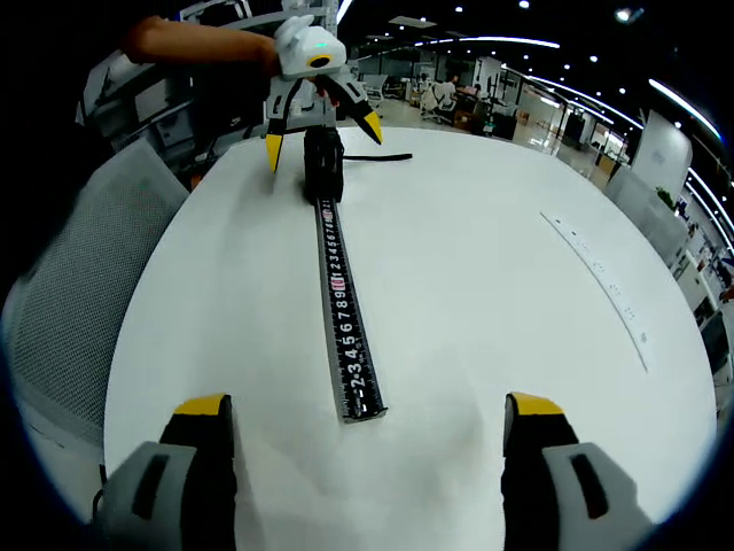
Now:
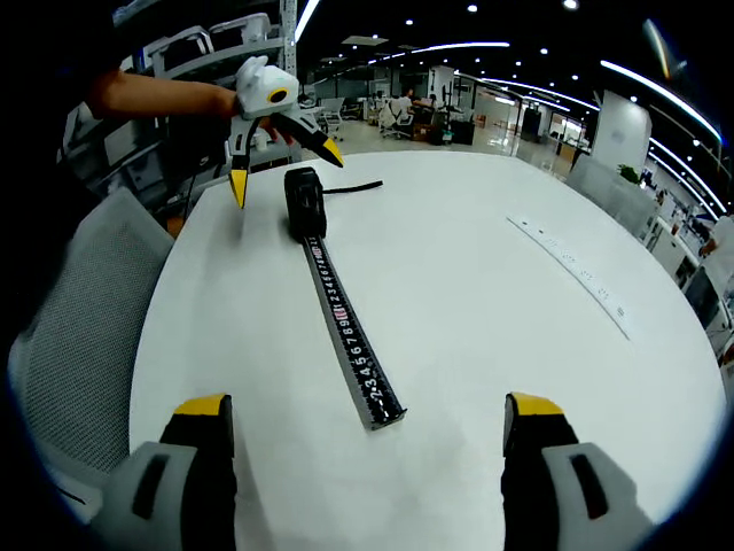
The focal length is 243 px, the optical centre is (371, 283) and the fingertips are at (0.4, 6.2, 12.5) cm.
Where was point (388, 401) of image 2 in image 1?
[369, 393]
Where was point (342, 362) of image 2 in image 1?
[328, 338]
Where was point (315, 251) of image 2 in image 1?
[326, 215]
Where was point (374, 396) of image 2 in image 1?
[355, 384]
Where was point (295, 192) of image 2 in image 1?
[313, 150]
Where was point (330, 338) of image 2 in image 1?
[322, 309]
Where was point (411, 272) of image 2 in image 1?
[427, 251]
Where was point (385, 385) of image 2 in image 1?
[371, 373]
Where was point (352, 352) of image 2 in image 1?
[341, 329]
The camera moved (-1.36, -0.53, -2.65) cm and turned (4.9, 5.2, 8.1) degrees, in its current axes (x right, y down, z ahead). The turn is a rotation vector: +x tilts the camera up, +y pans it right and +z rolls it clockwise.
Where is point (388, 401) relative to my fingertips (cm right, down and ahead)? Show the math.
Match in image 1: (369, 393)
Lens distortion: small
Without the rotation = (369, 393) rotated by (-4.9, -5.2, -8.1) degrees = (364, 420)
Shift in x = 364 - 388 = -24 px
Pixels from centre = 364 - 371 = -7 px
Depth = (focal length · move right - pixels from centre · move ahead) / shift = (243 · (-1.36) - (-7) · (-2.65)) / (-24) = (-330.48 - 18.55) / (-24) = -349.03 / (-24) = 14.5 cm
Right of the camera ≈ 1.1 cm
Down from the camera ≈ 7.6 cm
Offset = (right, down, depth) - fingertips = (1.1, 7.6, 14.5) - (0.4, 6.2, 12.5) = (0.7, 1.4, 2.0) cm
Between the fingers? no
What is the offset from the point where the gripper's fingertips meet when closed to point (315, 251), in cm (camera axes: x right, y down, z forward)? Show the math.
Match in image 1: (326, 215)
Lens distortion: small
Without the rotation = (326, 215) rotated by (-4.9, -5.2, -8.1) degrees = (296, 244)
Shift in x = 296 - 315 = -19 px
Pixels from centre = 296 - 371 = -75 px
Depth = (focal length · move right - pixels from centre · move ahead) / shift = (243 · (-1.36) - (-75) · (-2.65)) / (-19) = (-330.48 - 198.75) / (-19) = -529.23 / (-19) = 27.9 cm
Right of the camera ≈ -6.6 cm
Down from the camera ≈ -3.7 cm
Offset = (right, down, depth) - fingertips = (-6.6, -3.7, 27.9) - (0.4, 6.2, 12.5) = (-7.0, -9.9, 15.4) cm
Between the fingers? no
